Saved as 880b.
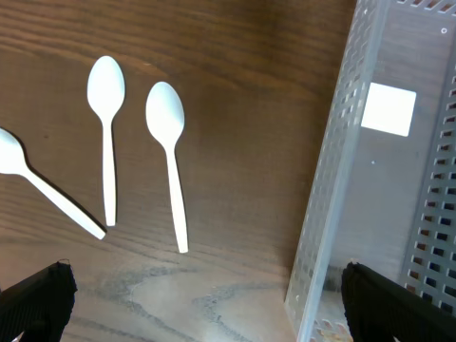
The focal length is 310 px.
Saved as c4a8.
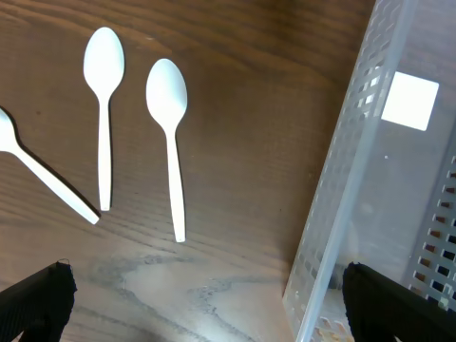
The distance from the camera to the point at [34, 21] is 10.6 in.
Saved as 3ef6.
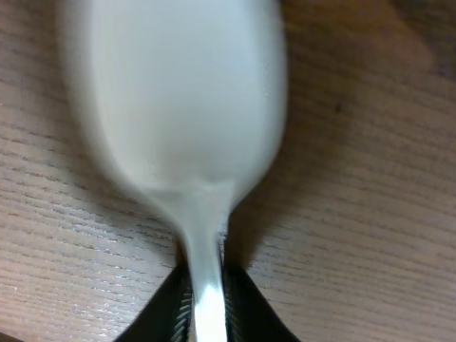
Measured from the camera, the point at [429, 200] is 3.3 in away.
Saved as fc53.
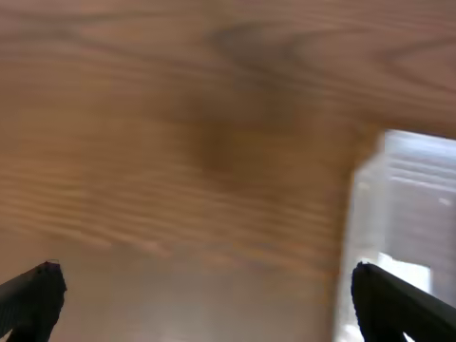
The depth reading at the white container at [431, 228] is 12.6 in.
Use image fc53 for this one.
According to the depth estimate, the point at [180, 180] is 12.9 in from the camera.
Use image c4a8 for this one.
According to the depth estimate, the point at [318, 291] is 8.2 in from the camera.
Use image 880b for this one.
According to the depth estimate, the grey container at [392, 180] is 12.4 in from the camera.
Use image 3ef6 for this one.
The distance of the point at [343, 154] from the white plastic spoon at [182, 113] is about 1.5 in.
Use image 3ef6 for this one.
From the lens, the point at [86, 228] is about 3.2 in away.
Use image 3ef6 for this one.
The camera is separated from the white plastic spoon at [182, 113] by 2.6 in.
